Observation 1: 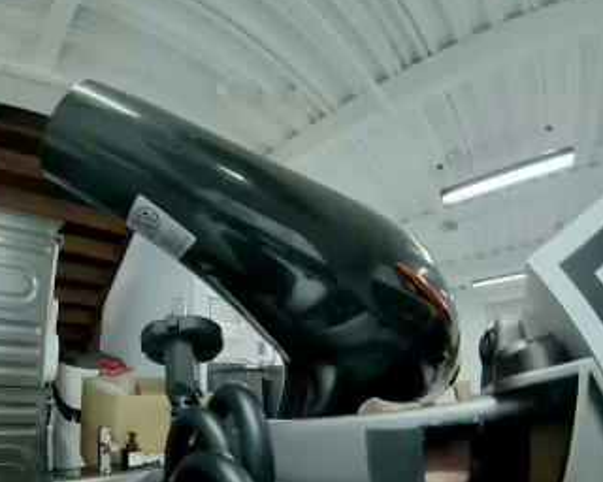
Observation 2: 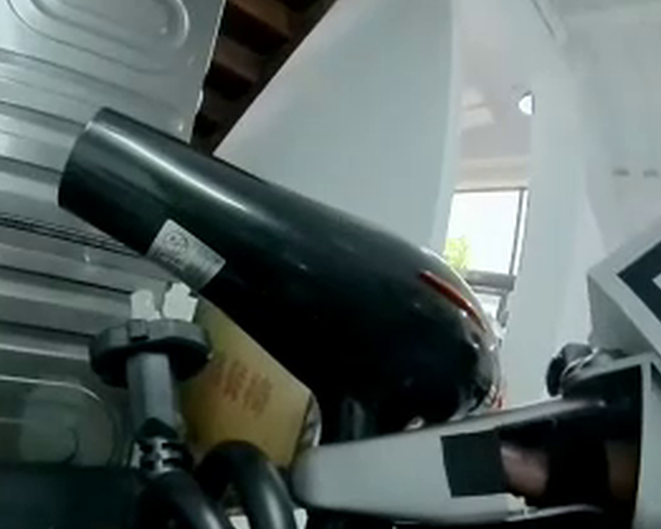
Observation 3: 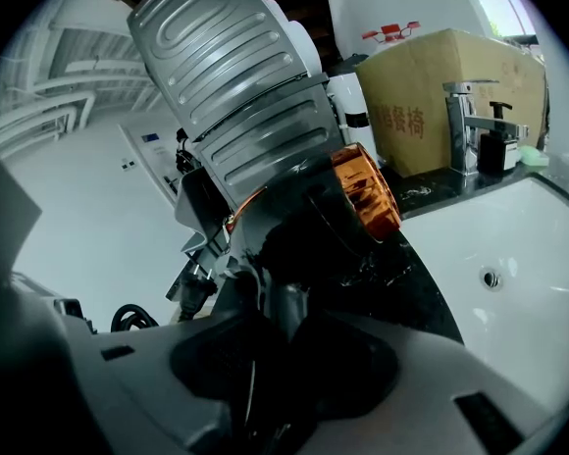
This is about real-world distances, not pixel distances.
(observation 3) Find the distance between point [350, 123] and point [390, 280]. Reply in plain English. Somewhere around 1.16 metres.
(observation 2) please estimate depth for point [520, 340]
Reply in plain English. The depth is 1.75 metres.
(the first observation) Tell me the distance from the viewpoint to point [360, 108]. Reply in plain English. That's 2.01 metres.
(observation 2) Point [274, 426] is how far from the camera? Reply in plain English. Roughly 0.69 metres.
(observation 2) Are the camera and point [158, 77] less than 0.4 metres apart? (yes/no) no
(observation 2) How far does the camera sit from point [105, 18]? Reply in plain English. Depth: 0.59 metres.
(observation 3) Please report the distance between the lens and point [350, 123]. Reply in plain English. Maybe 0.88 metres.
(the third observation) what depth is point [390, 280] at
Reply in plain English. About 0.12 metres from the camera.
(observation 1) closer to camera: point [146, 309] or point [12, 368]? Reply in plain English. It's point [12, 368].
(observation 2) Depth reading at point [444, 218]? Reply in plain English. Looks like 1.33 metres.
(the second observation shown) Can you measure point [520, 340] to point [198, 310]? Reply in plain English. Best guess: 1.43 metres.
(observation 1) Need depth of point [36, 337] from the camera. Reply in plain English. Depth: 0.80 metres.
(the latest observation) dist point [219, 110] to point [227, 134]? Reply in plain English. Best guess: 0.09 metres.
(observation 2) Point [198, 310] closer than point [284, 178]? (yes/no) yes
